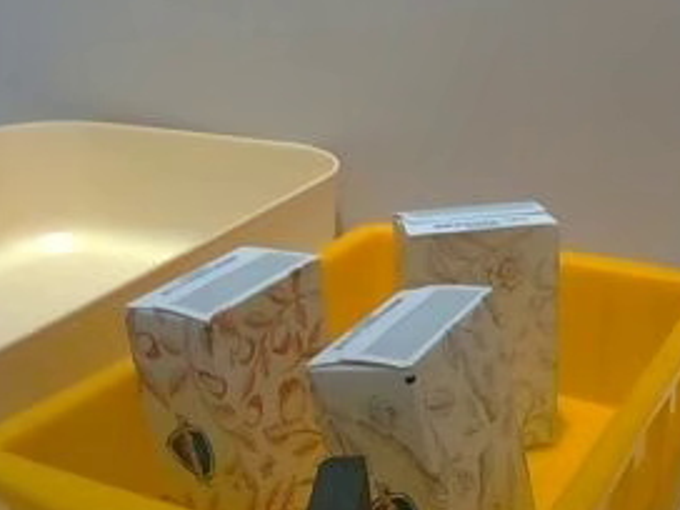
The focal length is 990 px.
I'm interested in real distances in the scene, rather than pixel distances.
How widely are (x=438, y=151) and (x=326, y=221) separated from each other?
74mm

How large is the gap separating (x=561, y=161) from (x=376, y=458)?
0.923 ft

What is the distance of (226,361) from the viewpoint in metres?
0.32

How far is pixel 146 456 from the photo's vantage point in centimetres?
36.1

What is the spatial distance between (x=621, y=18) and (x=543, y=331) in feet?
0.59

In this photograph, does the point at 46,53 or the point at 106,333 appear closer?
the point at 106,333

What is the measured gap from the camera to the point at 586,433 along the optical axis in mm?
419

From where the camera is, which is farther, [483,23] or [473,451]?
[483,23]

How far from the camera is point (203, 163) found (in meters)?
0.63

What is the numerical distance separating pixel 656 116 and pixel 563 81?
0.05 m

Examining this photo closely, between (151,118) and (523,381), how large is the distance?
0.36 meters

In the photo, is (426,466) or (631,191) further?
(631,191)

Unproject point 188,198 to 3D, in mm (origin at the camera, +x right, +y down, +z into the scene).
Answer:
(-92, -35, 643)

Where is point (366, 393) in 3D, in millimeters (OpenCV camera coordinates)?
(8, 39, 275)

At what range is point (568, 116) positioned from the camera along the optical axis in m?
0.51

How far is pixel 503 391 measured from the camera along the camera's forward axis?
31.3 cm

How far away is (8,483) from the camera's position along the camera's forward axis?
0.958 feet

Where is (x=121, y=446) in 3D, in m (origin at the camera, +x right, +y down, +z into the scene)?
(-0.073, 0.066, 0.351)

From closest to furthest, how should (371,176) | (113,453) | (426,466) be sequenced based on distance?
(426,466), (113,453), (371,176)

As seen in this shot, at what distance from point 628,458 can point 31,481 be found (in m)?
0.17

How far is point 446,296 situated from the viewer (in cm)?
31.0

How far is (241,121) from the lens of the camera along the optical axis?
0.63 metres

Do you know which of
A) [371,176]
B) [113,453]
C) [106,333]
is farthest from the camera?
[371,176]
